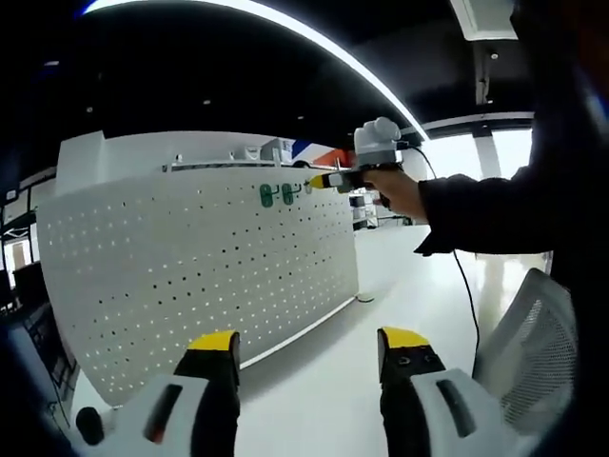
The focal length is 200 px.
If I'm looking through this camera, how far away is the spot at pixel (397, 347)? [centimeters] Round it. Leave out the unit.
8

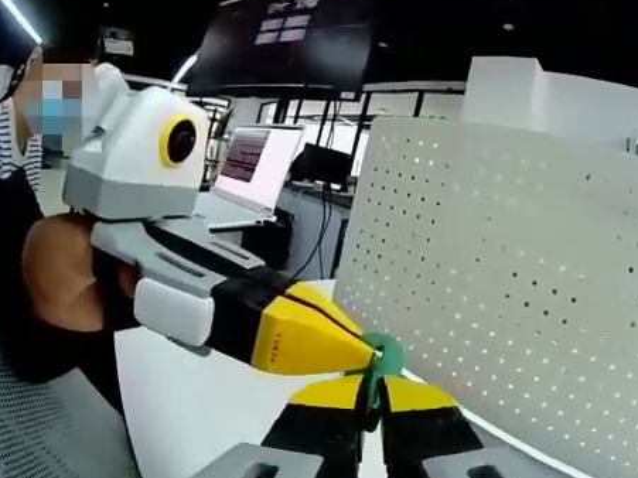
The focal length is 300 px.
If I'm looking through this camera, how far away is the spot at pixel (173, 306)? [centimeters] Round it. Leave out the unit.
10

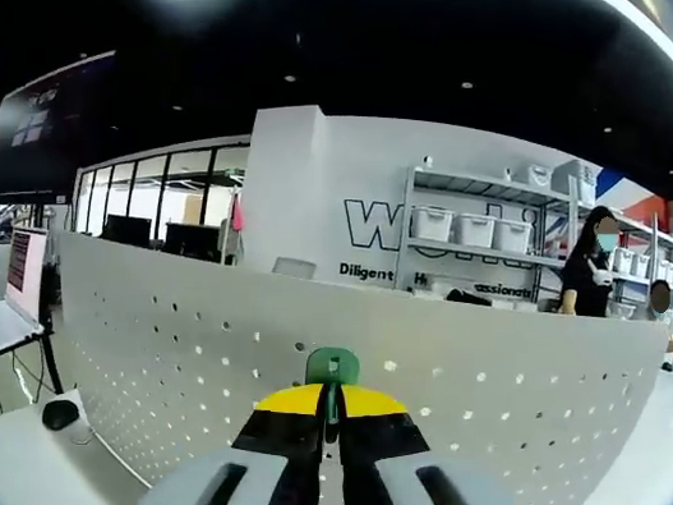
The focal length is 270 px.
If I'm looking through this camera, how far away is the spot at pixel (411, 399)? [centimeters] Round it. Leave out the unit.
13

